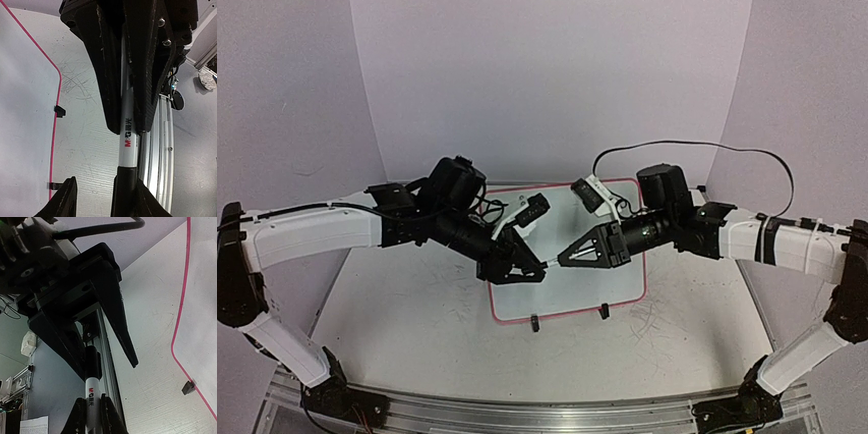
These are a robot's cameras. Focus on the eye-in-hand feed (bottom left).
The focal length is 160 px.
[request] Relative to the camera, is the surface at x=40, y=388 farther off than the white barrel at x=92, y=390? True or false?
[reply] True.
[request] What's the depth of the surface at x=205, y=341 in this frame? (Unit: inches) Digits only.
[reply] 7.8
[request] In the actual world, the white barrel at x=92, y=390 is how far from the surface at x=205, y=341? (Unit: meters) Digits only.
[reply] 0.185
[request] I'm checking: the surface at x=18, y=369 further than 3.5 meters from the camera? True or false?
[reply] False.
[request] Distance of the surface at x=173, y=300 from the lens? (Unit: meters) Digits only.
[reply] 0.407
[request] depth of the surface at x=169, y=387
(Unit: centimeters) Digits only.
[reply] 30.2
